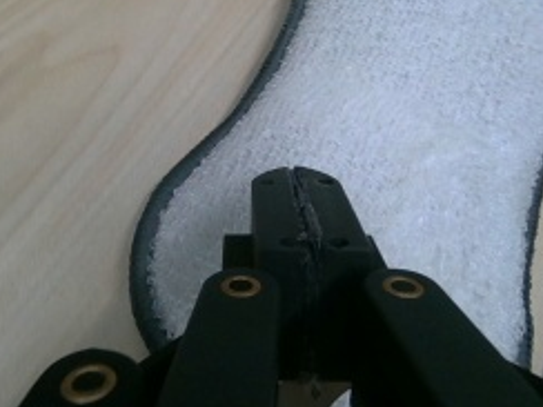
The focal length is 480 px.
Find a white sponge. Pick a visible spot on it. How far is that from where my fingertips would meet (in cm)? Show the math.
Where the fingertips would meet: at (293, 203), depth ≈ 11.2 cm
White sponge: at (417, 94), depth ≈ 15.0 cm
Ahead = object depth − fingertip depth = 15.0 − 11.2 = 3.8 cm
Right of the fingertips ≈ 4.3 cm
Down from the fingertips ≈ -3.2 cm
Total distance = √(ahead² + right² + down²) = √(3.8² + 4.3² + (-3.2)²) = 6.6 cm
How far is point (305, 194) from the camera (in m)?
0.096
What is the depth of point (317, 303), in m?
0.078
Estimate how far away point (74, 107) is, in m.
0.140
